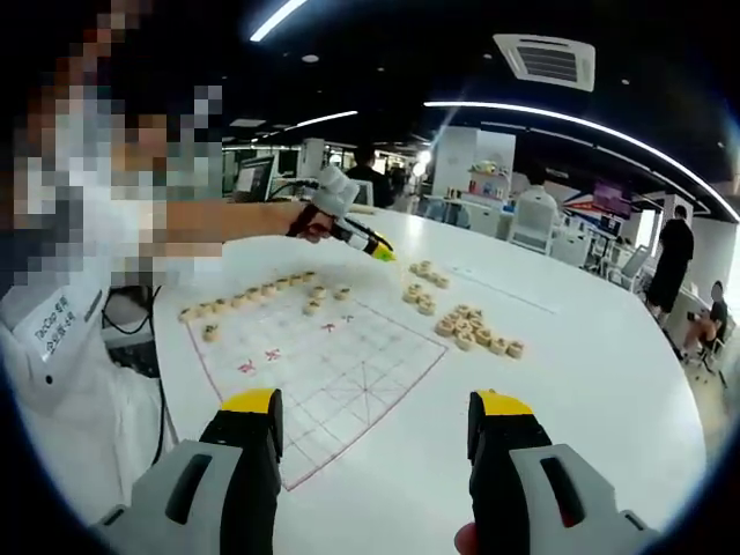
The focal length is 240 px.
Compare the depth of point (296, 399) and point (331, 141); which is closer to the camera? Point (296, 399)
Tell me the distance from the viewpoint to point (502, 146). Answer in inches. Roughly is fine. 131 inches
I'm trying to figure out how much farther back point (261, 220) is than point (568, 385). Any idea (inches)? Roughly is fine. 6 inches
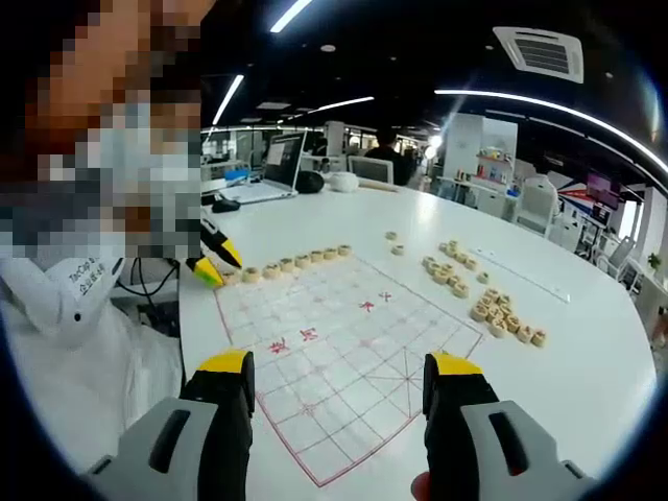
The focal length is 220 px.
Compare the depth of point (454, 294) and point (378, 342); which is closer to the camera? Point (378, 342)
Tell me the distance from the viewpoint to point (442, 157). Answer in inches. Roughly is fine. 179 inches
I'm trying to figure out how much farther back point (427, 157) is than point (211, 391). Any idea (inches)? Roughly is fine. 178 inches
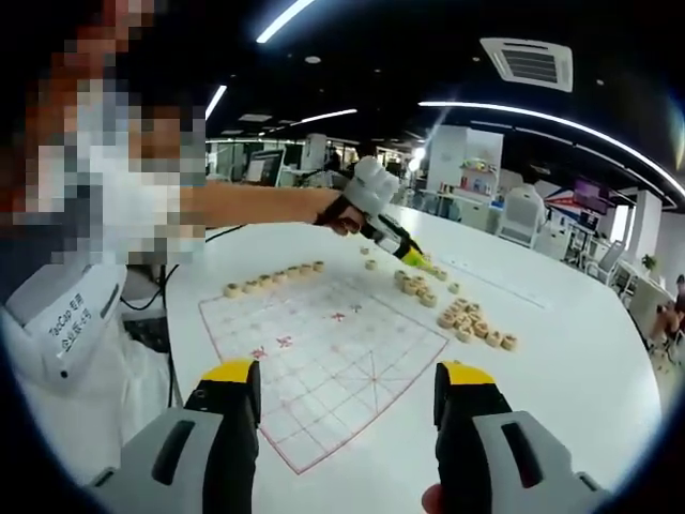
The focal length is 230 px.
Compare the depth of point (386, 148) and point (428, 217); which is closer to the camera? Point (428, 217)
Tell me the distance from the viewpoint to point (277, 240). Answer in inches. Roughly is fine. 23 inches
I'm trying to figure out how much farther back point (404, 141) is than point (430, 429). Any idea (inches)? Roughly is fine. 186 inches
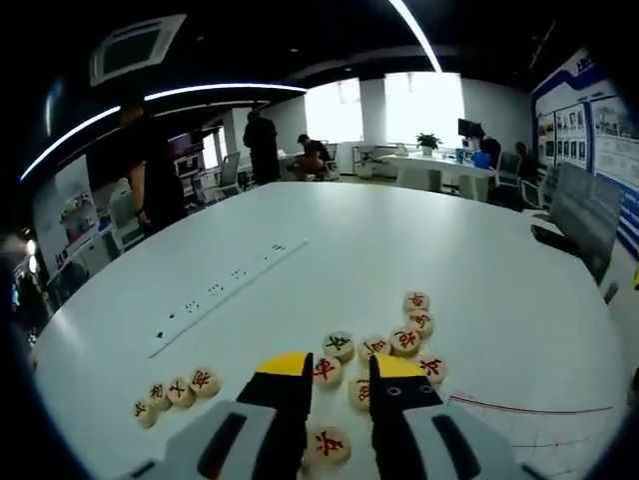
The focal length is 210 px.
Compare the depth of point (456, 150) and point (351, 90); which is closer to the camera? Point (456, 150)
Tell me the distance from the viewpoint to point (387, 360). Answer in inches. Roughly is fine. 4 inches
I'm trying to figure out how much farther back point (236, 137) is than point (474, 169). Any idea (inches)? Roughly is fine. 129 inches
